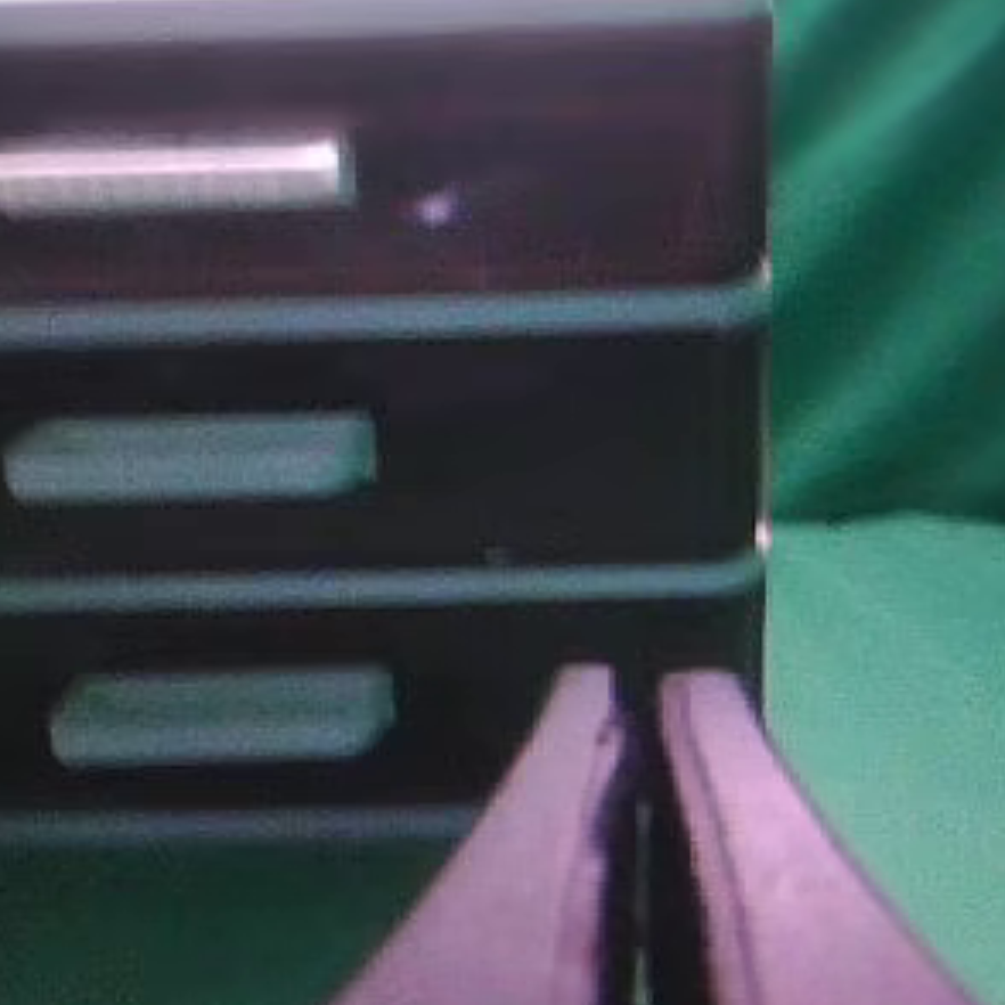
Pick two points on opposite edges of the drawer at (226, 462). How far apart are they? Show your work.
Real size ≈ 7.1 cm
Edge pixels: (223, 347), (229, 569)
Apparent size = √((229 − 223)² + (569 − 347)²) = 222 px
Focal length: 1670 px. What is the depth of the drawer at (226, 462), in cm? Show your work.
Depth = focal length × real size / apparent size = 1670 × 7.1 / 222 = 53.4 cm
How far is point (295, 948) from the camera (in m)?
0.508
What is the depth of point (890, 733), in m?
0.603
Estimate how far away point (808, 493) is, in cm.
76.7
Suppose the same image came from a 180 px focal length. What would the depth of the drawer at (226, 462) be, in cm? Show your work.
Depth = focal length × real size / apparent size = 180 × 7.1 / 222 = 5.8 cm
